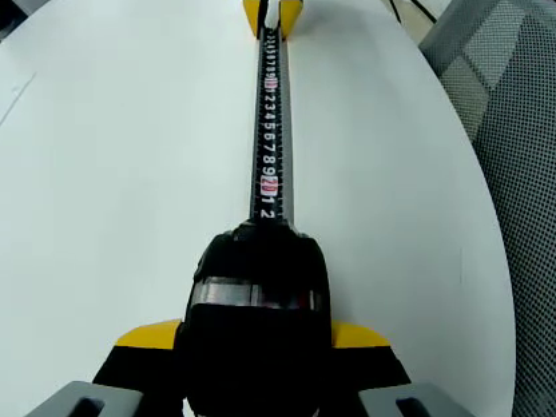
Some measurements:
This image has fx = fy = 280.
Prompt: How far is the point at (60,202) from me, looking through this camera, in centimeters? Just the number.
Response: 19

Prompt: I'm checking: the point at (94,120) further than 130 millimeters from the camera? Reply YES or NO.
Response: YES

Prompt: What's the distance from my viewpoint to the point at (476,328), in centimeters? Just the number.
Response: 14

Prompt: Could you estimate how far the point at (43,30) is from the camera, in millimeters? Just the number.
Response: 433

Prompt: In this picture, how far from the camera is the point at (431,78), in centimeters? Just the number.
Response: 25

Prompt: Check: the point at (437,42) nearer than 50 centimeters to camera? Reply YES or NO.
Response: YES

